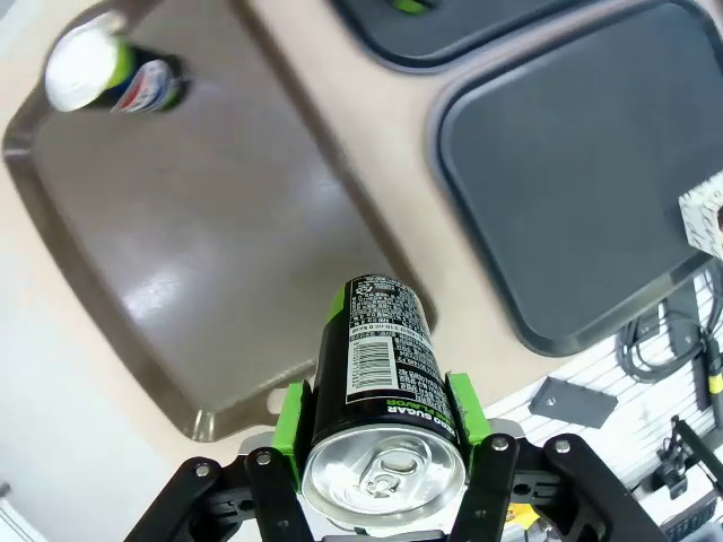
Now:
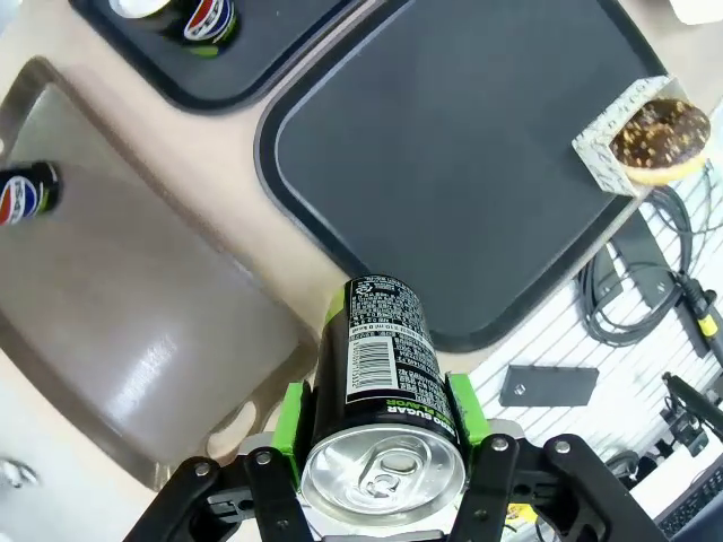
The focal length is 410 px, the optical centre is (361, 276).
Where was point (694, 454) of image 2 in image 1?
[673, 496]
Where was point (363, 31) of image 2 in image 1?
[550, 44]
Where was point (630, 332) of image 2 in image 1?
[653, 372]
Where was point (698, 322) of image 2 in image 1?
[709, 378]
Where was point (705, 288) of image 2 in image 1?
[720, 350]
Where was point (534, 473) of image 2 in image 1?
on the gripper
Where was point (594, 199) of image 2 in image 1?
[680, 251]
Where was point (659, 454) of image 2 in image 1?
[642, 490]
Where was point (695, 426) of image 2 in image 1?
[680, 471]
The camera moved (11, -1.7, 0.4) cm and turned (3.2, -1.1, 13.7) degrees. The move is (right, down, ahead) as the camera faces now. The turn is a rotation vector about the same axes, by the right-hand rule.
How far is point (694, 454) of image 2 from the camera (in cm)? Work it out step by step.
Match in image 1: (673, 496)
Lens distortion: too large to triangulate
Depth by eye ≈ 53.2 cm
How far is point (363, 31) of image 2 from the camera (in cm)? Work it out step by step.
Match in image 1: (550, 44)
Lens distortion: too large to triangulate
Depth by eye ≈ 27.4 cm
